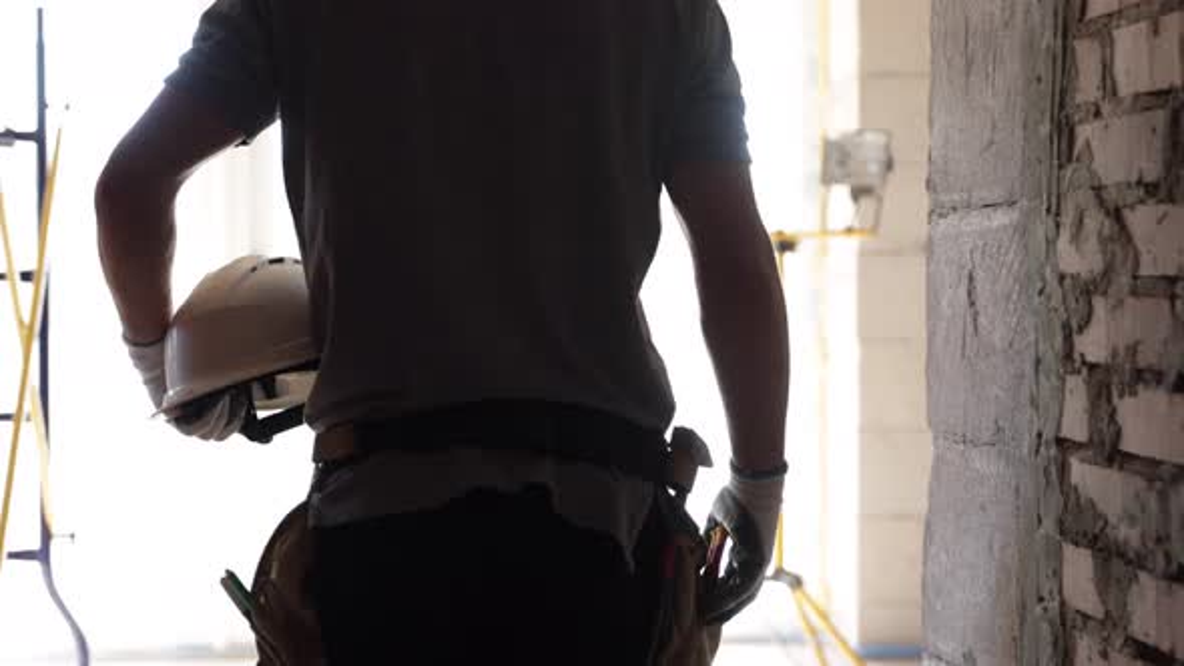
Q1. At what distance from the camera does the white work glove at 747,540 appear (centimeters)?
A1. The white work glove at 747,540 sits about 263.0cm away.

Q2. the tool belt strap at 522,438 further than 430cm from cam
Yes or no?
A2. no

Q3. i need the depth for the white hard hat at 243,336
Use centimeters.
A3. Somewhere near 251.2cm.

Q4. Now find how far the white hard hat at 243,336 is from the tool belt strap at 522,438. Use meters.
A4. I get 0.385m.

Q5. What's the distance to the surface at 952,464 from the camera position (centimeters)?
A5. It's roughly 272.0cm from the lens.

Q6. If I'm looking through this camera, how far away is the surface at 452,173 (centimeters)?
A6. Looks like 231.3cm.

